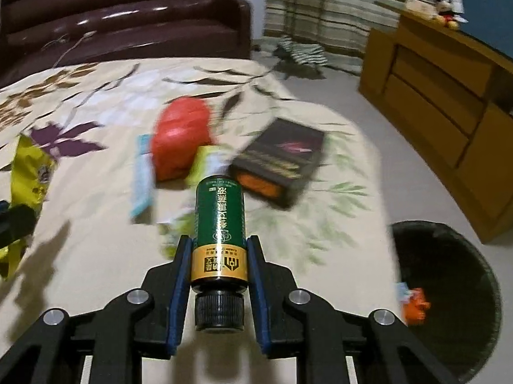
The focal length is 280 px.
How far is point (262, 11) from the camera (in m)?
2.119
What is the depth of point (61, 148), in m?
0.262
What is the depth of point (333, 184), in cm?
21.9
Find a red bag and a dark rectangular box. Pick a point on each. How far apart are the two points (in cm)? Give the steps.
Red bag: pixel (183, 124), depth: about 22.1 cm
Dark rectangular box: pixel (278, 162), depth: about 21.0 cm
Offset in the image plane: about 8.1 cm
Depth offset = 22.1 - 21.0 = 1.1 cm
Distance = sqrt(offset in the image plane^2 + depth offset^2) = sqrt(8.1^2 + 1.1^2) = 8.2 cm
